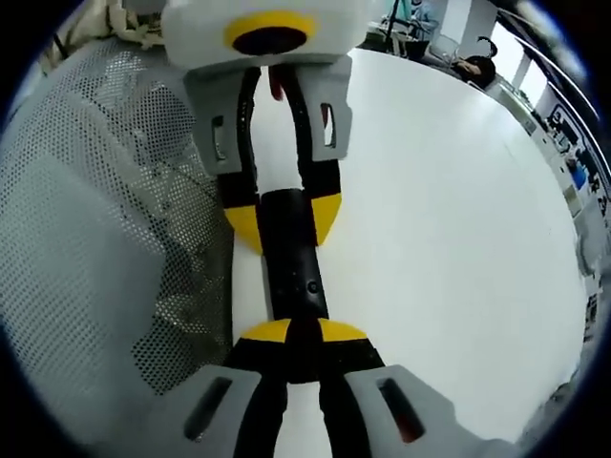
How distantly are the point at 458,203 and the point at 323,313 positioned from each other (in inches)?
7.78

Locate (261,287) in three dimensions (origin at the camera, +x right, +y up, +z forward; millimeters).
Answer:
(-33, -45, 148)

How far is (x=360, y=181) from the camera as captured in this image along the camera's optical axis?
19.2cm

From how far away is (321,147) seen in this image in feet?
0.364

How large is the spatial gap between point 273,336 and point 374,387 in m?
0.053

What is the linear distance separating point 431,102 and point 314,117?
1.254ft

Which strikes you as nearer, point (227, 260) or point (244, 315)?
point (244, 315)

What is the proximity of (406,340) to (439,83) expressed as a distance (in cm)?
65.6

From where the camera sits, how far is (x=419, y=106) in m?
0.276

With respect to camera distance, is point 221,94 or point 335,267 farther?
point 335,267

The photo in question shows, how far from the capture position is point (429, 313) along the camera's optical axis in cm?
13.6

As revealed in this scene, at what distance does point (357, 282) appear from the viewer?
0.150m

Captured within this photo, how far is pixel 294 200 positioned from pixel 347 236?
0.177 ft

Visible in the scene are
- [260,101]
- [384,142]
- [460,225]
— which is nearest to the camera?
[460,225]

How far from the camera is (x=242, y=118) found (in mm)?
97

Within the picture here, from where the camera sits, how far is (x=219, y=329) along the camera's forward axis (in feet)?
0.453

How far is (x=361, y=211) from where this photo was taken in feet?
0.582

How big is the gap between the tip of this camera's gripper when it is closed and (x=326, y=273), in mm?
34

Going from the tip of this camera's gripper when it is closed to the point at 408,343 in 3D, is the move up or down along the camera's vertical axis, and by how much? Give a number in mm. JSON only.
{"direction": "down", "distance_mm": 37}

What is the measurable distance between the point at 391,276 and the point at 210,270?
0.153m

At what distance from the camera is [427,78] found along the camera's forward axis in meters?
0.371

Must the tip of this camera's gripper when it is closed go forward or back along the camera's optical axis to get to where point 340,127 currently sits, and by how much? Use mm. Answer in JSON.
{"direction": "back", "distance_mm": 22}

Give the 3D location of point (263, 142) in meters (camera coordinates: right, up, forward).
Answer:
(-0.047, 0.101, 0.215)

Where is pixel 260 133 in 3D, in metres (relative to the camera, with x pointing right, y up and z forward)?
(-0.054, 0.118, 0.223)

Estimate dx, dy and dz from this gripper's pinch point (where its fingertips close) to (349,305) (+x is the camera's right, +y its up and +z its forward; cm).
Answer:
(2.4, -0.3, 1.5)

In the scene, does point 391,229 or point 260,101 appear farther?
point 260,101

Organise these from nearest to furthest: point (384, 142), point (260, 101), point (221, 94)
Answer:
point (221, 94) < point (384, 142) < point (260, 101)
